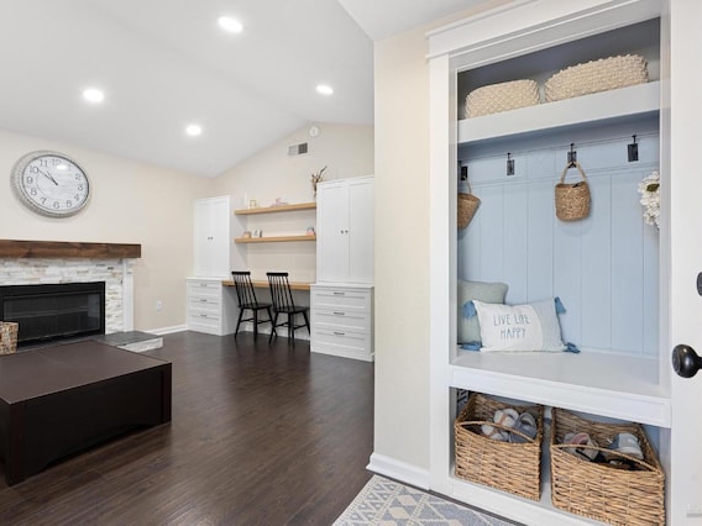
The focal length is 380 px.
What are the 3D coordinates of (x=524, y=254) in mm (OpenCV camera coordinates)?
(975, -46, 2173)

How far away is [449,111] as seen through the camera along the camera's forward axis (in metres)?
1.79

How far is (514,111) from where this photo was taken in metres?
1.81

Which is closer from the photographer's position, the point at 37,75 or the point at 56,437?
the point at 56,437

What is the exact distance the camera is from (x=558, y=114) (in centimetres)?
174

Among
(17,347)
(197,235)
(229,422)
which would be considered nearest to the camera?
(229,422)

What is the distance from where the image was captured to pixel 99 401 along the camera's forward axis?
218 cm

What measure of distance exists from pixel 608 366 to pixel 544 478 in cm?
61

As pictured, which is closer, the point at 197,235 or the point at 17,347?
the point at 17,347

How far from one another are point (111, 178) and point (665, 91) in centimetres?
554

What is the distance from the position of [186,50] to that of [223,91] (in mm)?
780

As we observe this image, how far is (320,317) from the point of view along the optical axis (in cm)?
461

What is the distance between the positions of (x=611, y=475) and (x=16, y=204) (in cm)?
553

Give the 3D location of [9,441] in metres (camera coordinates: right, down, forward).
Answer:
(-1.71, 0.89, 1.81)

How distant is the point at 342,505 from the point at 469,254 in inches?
59.3

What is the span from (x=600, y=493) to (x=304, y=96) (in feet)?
13.2

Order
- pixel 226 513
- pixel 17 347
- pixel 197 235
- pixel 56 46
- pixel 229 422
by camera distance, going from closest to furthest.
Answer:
pixel 226 513 → pixel 229 422 → pixel 56 46 → pixel 17 347 → pixel 197 235

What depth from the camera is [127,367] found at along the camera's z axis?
95.5 inches

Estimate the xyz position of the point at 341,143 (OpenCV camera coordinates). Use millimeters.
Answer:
(-133, -1583, 4999)

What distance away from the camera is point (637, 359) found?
1.84m

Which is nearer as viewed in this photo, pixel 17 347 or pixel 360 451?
pixel 360 451

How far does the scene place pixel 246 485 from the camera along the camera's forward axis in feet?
6.08

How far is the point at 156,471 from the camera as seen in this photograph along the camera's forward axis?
77.3 inches
